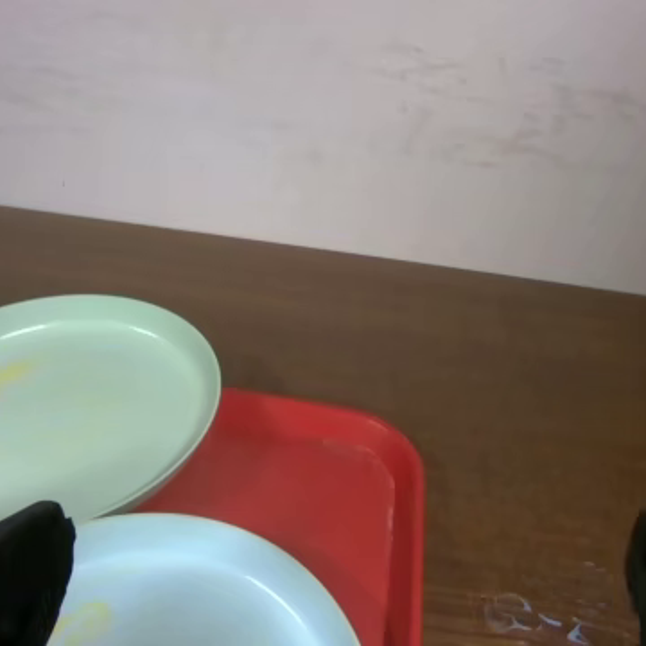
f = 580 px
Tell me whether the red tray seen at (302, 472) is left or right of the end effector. Left.
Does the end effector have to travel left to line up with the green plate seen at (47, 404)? Yes.
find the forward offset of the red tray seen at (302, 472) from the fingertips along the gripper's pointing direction 19.7 cm.
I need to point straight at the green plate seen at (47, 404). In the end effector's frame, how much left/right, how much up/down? 18.0 cm left and 11.8 cm down.
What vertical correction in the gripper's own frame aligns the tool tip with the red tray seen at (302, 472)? 14.8 cm down.
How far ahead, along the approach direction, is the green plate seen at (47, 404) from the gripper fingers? 22.0 cm.
